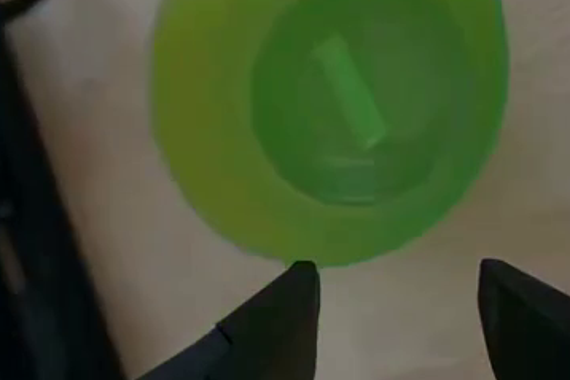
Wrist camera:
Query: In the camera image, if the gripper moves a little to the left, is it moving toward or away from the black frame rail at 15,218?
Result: toward
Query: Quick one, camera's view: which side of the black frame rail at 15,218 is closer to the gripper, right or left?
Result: right
